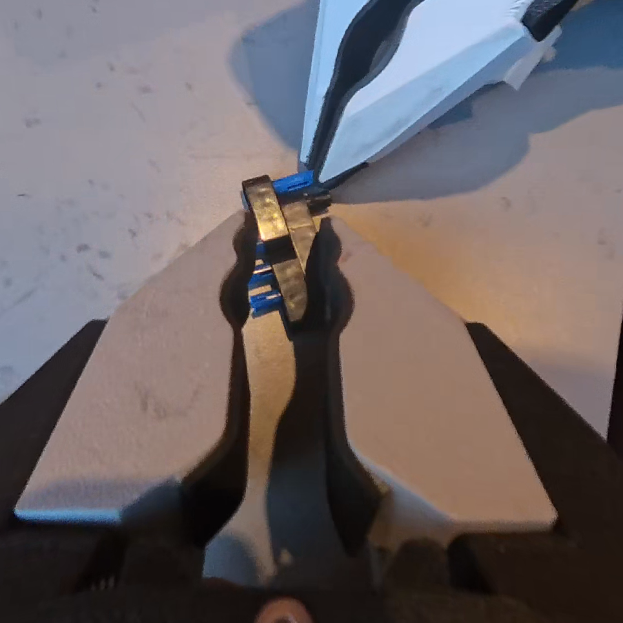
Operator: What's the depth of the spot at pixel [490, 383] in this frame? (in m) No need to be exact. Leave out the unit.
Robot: 0.09
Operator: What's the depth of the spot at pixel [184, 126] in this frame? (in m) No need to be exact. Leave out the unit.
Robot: 0.15
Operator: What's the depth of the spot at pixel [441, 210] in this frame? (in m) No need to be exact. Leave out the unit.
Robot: 0.16
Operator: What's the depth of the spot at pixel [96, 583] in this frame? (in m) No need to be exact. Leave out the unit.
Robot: 0.06
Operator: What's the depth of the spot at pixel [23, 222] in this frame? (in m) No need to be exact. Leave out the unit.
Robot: 0.14
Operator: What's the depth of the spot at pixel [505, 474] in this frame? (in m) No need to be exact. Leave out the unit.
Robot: 0.07
